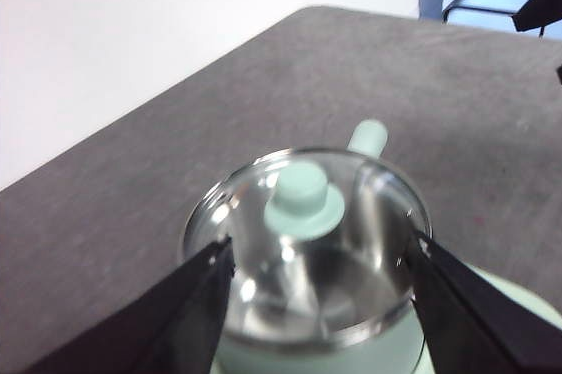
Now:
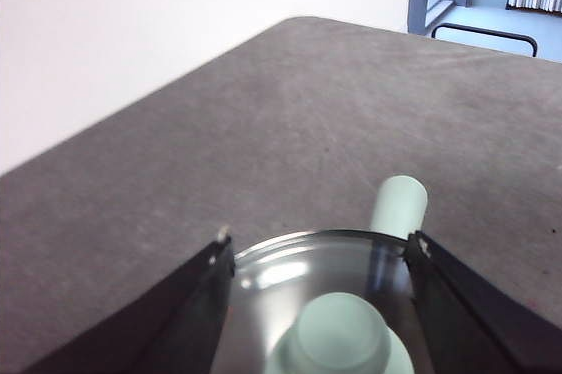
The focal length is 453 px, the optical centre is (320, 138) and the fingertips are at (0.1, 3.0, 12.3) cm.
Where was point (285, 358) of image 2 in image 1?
[275, 200]
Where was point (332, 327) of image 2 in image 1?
[296, 179]
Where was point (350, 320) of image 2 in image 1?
[307, 176]
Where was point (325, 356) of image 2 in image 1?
[292, 190]
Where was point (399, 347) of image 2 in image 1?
[335, 190]
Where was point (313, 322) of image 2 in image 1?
[286, 177]
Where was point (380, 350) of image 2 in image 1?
[322, 189]
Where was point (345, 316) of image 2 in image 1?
[305, 175]
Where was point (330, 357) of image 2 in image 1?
[294, 191]
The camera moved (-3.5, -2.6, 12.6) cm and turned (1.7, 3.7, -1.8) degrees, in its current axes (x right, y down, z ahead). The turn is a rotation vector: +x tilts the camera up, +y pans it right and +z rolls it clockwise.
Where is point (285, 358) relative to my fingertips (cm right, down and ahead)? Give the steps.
Match in image 1: (275, 200)
Lens distortion: small
Corrected for the turn = (275, 200) rotated by (-1.7, -3.7, 1.8) degrees = (243, 212)
Shift in y = 212 − 358 = -146 px
Pixels from centre = 212 − 138 = 74 px
Depth = (focal length × move down − pixels from centre × move ahead) / shift = (453 × (-2.6) − 74 × 12.6) / (-146) = (-1177.8 − 932.4) / (-146) = -2110.2 / (-146) = 14.5 cm
Right of the camera = (x − centre x) × depth / focal length = (285 − 320) × 14.5 / 453 = -1.1 cm
Down from the camera = (y − centre y) × depth / focal length = (358 − 138) × 14.5 / 453 = 7.0 cm
From the fingertips = (right, down, depth) − fingertips = (-1.1, 7.0, 14.5) − (0.1, 3.0, 12.3) = (-1.2, 4.0, 2.2) cm
Between the fingers? no
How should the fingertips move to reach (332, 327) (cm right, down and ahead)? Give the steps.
Match in image 1: (296, 179)
Lens distortion: small
Corrected for the turn = (296, 179) rotated by (-1.7, -3.7, 1.8) degrees = (265, 192)
Shift in y = 192 − 327 = -135 px
Pixels from centre = 192 − 138 = 54 px
Depth = (focal length × move down − pixels from centre × move ahead) / shift = (453 × (-2.6) − 54 × 12.6) / (-135) = (-1177.8 − 680.4) / (-135) = -1858.2 / (-135) = 13.8 cm
Right of the camera = (x − centre x) × depth / focal length = (332 − 320) × 13.8 / 453 = 0.4 cm
Down from the camera = (y − centre y) × depth / focal length = (327 − 138) × 13.8 / 453 = 5.8 cm
From the fingertips = (right, down, depth) − fingertips = (0.4, 5.8, 13.8) − (0.1, 3.0, 12.3) = (0.3, 2.8, 1.5) cm
Between the fingers? no
